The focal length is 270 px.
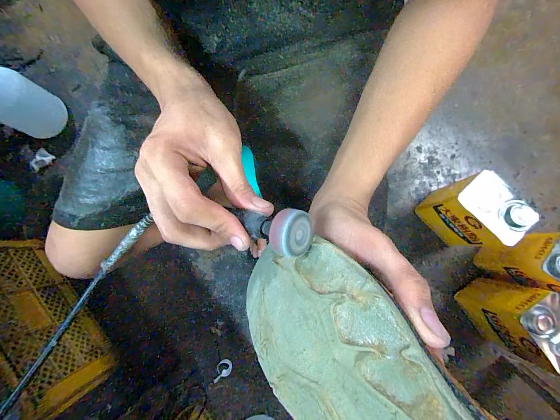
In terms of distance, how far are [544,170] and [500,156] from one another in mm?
183

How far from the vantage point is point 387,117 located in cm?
23.1

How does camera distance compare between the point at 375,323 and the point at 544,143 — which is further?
the point at 544,143

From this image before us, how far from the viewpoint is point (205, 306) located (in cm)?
81.8

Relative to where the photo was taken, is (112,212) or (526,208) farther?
(526,208)

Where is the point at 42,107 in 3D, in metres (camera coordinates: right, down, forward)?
(-0.773, -0.334, 0.869)

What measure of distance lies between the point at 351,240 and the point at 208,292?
73.9 cm

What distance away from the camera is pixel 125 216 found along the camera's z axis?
375 millimetres

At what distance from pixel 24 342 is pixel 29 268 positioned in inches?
9.38

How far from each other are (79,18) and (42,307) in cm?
108.4

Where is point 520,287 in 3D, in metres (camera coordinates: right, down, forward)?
(0.564, 0.181, 0.627)

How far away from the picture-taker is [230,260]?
0.85 meters

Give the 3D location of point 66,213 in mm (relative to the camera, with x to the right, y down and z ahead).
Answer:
(-296, 5, 370)

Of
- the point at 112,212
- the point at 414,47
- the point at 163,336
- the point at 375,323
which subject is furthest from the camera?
the point at 163,336

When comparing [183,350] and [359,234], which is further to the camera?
[183,350]

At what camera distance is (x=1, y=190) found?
841 mm

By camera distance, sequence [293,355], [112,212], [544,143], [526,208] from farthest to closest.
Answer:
[544,143] > [526,208] > [112,212] > [293,355]

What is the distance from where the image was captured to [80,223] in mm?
372

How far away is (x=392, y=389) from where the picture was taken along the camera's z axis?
13.8 cm

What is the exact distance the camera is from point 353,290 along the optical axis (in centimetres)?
15.5

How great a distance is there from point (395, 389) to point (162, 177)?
0.18 m

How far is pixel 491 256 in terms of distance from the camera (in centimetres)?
69.7

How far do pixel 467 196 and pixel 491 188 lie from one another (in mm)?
60
